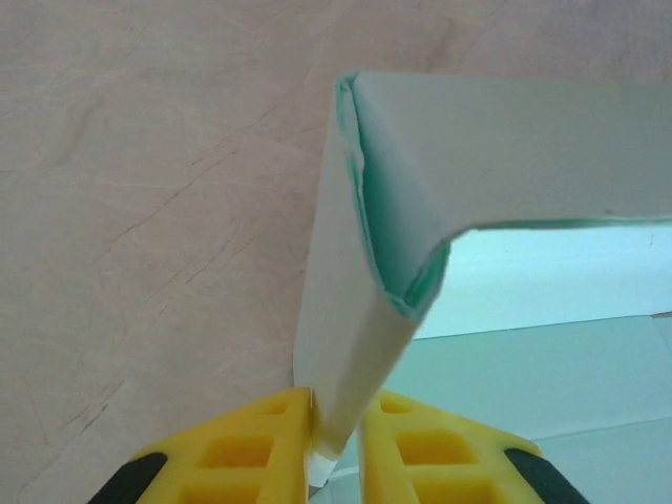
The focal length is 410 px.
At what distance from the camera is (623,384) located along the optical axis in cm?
15.1

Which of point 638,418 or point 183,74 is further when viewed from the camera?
point 183,74

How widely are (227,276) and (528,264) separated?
10.3 cm

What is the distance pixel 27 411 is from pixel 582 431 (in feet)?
0.584

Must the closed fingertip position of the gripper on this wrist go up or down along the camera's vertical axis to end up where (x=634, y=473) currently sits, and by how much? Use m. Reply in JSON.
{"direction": "down", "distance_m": 0.038}

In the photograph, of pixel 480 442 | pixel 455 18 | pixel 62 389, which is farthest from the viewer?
pixel 455 18

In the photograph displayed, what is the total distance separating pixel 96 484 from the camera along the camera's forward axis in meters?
0.114

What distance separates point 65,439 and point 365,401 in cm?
10.0

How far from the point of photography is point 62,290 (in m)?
0.139

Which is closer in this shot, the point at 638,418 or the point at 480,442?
the point at 480,442

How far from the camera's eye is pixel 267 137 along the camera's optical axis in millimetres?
189

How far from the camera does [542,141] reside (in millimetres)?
69

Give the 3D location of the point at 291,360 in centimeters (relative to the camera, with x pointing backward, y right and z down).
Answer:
(-13.9, -1.3, 3.6)

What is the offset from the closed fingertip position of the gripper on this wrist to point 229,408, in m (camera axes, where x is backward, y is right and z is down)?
(-0.036, -0.032, 0.014)

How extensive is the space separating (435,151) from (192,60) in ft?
0.615

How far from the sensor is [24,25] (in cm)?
20.1

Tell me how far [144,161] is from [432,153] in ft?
0.478

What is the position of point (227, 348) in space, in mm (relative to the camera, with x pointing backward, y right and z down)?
(-138, -34, 32)

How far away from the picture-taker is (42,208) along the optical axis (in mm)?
153

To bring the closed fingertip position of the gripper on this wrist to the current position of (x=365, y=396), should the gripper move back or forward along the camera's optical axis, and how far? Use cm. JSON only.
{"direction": "back", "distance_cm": 2.6}

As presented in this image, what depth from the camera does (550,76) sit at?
25.0 cm

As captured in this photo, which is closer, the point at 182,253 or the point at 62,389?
the point at 62,389

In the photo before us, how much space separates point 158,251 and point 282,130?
3.19 inches

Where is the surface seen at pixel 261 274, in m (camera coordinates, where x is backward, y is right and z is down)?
(-0.154, -0.025, 0.008)

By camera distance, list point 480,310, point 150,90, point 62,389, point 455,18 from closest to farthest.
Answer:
point 62,389
point 480,310
point 150,90
point 455,18

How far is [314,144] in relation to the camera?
0.628ft

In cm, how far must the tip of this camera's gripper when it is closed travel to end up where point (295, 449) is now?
2.9
